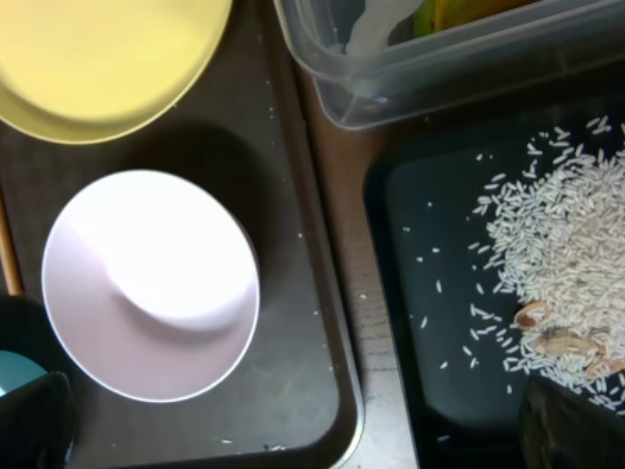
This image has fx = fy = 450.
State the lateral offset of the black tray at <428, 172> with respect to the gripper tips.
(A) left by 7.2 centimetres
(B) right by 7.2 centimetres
(B)
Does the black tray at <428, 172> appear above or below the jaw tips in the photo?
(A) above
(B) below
(A)
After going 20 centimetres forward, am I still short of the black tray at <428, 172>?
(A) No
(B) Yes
(A)
